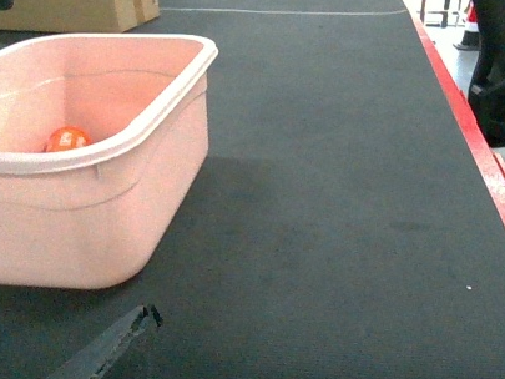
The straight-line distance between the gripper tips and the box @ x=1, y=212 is 357 millimetres.
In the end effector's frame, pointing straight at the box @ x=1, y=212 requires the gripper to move down.
